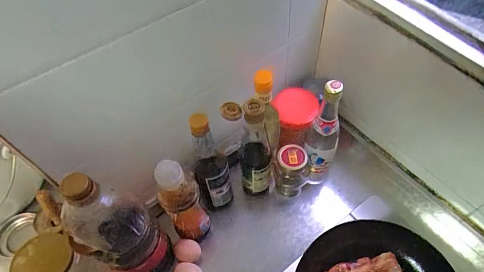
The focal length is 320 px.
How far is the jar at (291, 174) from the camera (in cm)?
68.2
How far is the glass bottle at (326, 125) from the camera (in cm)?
64.3
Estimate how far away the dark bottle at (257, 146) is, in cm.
63.6
